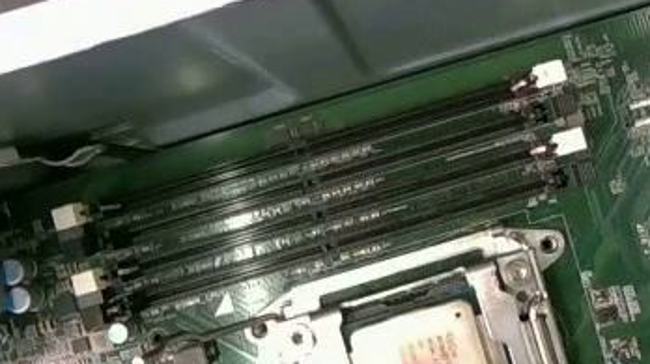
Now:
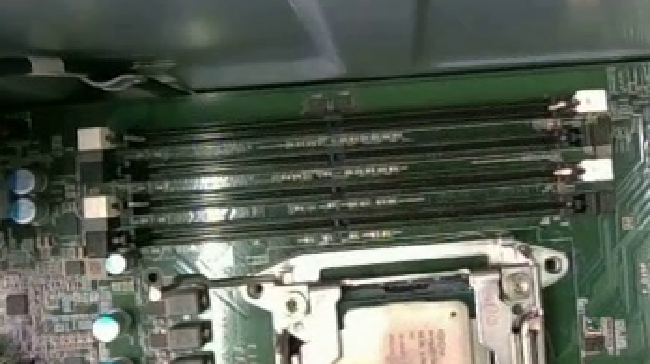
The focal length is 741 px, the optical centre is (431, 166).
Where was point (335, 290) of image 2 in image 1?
[336, 314]
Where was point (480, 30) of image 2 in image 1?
[412, 30]
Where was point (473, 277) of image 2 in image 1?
[470, 273]
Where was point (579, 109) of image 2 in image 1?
[539, 84]
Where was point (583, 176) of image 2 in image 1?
[557, 150]
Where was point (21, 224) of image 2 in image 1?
[19, 313]
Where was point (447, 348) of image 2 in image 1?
[458, 349]
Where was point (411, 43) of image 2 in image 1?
[350, 58]
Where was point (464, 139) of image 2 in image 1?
[433, 138]
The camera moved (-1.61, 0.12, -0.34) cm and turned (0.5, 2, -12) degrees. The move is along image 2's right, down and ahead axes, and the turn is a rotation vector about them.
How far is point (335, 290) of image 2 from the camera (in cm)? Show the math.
Same point in image 1: (336, 314)
Lens distortion: small
Without the rotation = (336, 314) rotated by (-0.5, -2, 12) degrees = (280, 296)
Shift in x = 280 - 335 = -55 px
Pixels from centre = 280 - 431 = -151 px
Depth = (focal length × move right - pixels from centre × move ahead) / shift = (741 × (-1.61) - (-151) × (-0.34)) / (-55) = (-1193.01 - 51.34) / (-55) = -1244.35 / (-55) = 22.6 cm
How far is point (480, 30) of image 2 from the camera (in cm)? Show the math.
Same point in image 1: (412, 30)
Lens distortion: small
Without the rotation = (412, 30) rotated by (-0.5, -2, 12) degrees = (414, 33)
Shift in x = 414 - 480 = -66 px
Pixels from centre = 414 - 431 = -17 px
Depth = (focal length × move right - pixels from centre × move ahead) / shift = (741 × (-1.61) - (-17) × (-0.34)) / (-66) = (-1193.01 - 5.78) / (-66) = -1198.79 / (-66) = 18.2 cm
